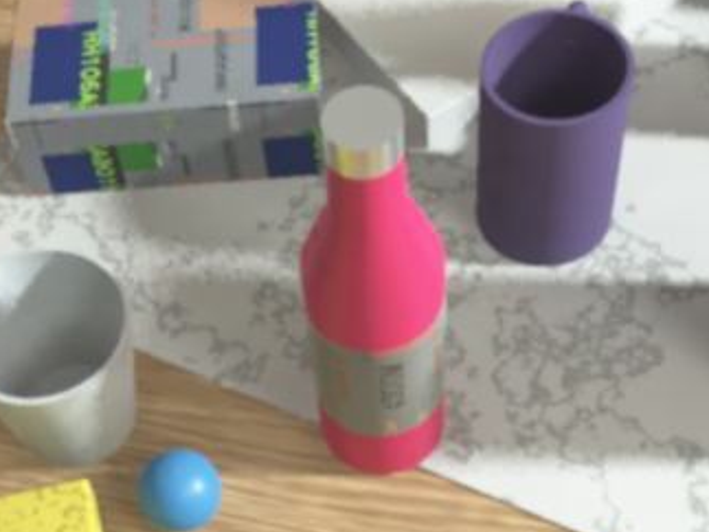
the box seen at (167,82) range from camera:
83.0 centimetres
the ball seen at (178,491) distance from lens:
73.3 centimetres
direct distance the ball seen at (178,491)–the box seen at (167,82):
22.1 centimetres
